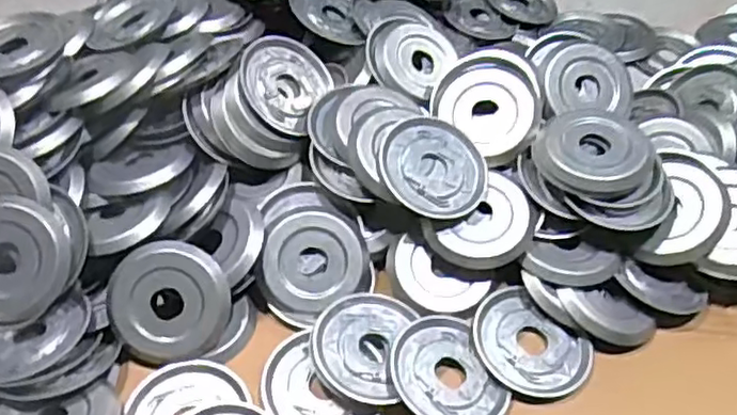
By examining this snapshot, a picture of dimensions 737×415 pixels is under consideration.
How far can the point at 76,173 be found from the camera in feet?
1.77

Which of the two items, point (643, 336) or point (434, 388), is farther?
point (643, 336)

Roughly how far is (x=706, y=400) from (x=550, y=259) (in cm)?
14.3

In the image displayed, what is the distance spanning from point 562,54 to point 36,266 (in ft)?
1.47

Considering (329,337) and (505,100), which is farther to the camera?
(505,100)

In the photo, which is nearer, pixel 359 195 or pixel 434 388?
pixel 434 388

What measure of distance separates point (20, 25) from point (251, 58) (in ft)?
0.63

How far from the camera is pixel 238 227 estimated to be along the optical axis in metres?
0.52

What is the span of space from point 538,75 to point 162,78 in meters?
0.31

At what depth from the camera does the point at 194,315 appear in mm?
491

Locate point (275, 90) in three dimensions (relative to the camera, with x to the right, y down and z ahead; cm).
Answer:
(-7.7, -9.6, 57.4)

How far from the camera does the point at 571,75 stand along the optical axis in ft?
1.97

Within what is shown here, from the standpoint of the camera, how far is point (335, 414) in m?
0.48

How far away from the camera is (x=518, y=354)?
503 mm

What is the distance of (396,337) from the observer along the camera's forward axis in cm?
49.9

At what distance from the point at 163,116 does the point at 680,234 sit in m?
0.42

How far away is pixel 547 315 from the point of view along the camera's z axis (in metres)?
0.52

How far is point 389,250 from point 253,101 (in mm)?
159

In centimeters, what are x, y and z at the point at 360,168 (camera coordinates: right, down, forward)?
(-0.6, -3.0, 53.0)

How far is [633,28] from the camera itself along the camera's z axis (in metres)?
0.79

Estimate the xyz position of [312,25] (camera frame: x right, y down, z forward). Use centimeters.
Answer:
(-5.1, -16.7, 64.0)
